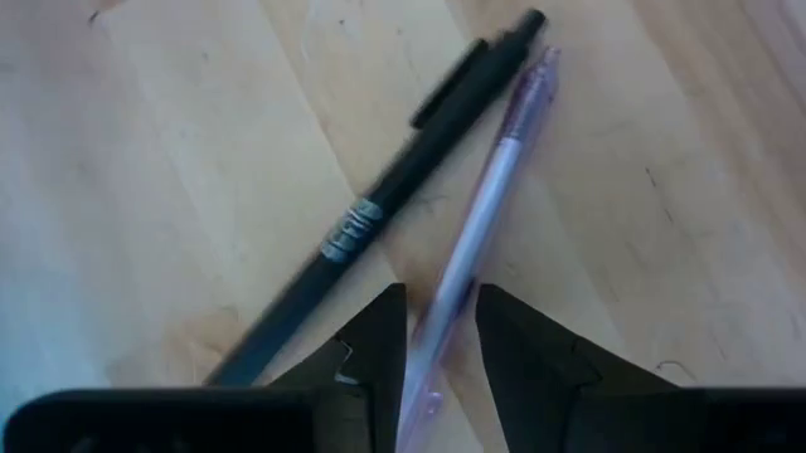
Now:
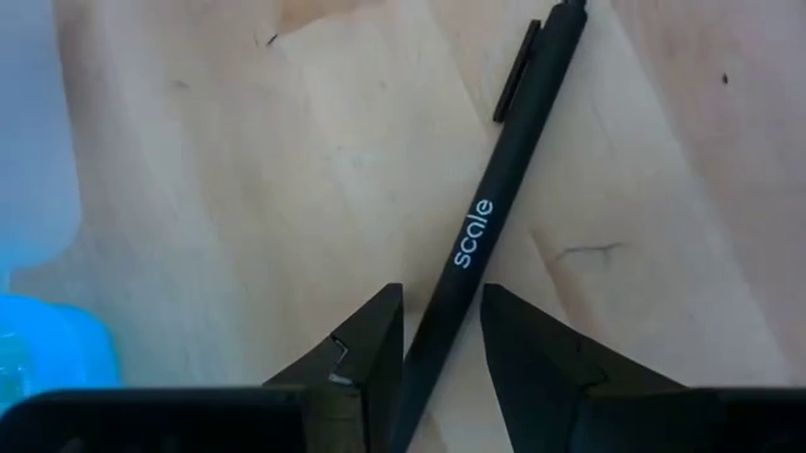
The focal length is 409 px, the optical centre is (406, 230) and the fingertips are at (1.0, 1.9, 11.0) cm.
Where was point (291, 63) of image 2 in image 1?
[115, 43]
